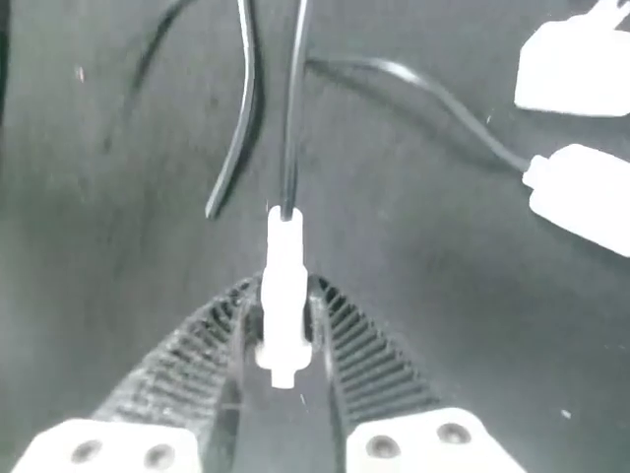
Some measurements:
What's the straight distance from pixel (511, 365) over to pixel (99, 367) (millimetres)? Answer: 179 millimetres
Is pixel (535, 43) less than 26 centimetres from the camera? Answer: yes
